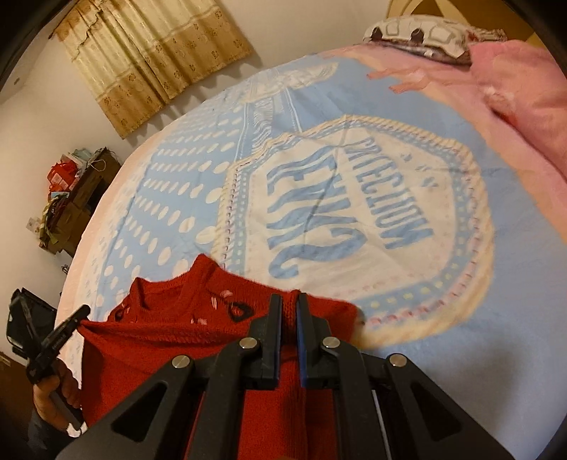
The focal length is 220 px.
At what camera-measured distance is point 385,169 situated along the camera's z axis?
213 millimetres

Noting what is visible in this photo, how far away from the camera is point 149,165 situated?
591 mm

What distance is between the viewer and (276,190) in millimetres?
261

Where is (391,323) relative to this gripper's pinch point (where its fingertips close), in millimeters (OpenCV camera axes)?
(75, 21, 7)

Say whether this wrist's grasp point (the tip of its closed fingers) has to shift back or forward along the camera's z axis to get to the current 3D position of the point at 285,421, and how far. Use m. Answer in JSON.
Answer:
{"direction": "back", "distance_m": 0.022}

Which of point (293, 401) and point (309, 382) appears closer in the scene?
point (309, 382)

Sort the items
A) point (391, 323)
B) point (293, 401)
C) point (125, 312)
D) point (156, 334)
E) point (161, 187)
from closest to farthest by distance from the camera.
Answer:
point (293, 401) → point (391, 323) → point (156, 334) → point (125, 312) → point (161, 187)

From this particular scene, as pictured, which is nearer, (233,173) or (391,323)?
(391,323)

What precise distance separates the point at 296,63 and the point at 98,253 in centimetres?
103.1

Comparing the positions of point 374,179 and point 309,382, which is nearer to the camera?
point 309,382

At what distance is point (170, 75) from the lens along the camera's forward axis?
1.238m

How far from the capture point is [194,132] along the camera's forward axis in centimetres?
58.3

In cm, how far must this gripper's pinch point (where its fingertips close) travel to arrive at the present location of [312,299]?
4.3

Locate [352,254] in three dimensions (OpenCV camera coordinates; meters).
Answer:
(0.057, 0.009, 0.179)

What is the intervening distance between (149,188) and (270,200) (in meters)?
0.424

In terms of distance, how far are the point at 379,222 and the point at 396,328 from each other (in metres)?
0.096

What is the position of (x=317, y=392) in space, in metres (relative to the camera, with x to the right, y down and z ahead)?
(0.021, 0.097, 0.117)

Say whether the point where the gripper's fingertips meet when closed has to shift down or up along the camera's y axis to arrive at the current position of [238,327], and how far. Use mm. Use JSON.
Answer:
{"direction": "down", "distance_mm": 35}

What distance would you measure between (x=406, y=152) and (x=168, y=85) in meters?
2.047

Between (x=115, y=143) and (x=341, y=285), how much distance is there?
269.8cm

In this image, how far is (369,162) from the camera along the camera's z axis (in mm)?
227

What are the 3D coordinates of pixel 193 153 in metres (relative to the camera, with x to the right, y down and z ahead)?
(-0.225, -0.220, 0.466)

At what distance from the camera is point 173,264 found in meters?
0.267

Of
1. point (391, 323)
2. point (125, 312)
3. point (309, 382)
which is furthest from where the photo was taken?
point (125, 312)

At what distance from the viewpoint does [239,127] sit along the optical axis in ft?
1.407

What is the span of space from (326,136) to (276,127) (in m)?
0.117

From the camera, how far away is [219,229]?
0.261m
